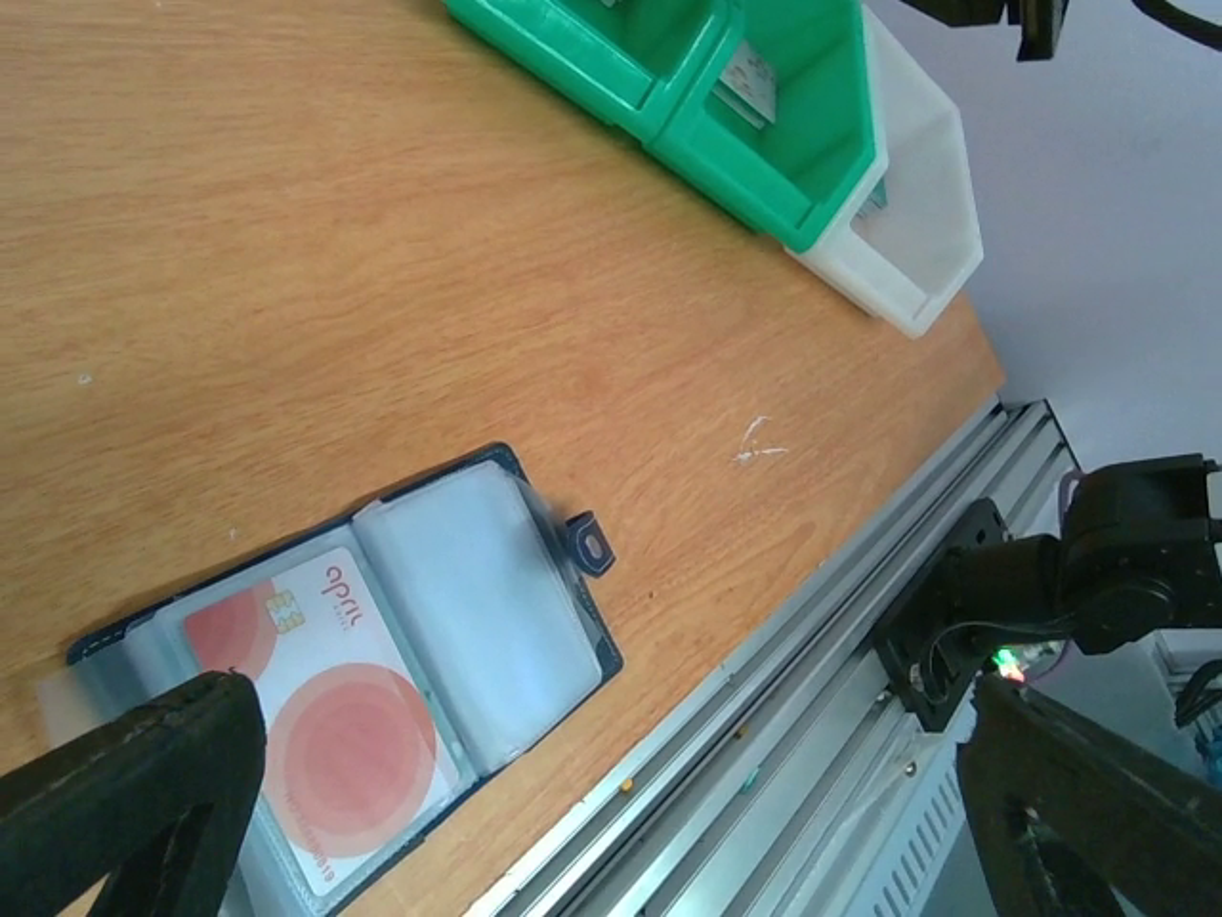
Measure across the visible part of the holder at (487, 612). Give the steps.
True span ≈ 10.1 cm
Edge pixels: (265, 552), (469, 793)
Apparent span = sqrt((469 - 265)^2 + (793 - 552)^2) = 316 px
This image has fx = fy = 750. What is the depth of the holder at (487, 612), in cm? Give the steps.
Distance from the camera = focal length * true span / apparent span = 750 * 10.1 / 316 = 24.0 cm
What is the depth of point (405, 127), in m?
0.318
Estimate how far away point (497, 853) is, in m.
0.252
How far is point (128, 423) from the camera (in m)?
0.220
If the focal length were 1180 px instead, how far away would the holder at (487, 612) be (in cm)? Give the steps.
Distance from the camera = focal length * true span / apparent span = 1180 * 10.1 / 316 = 37.7 cm
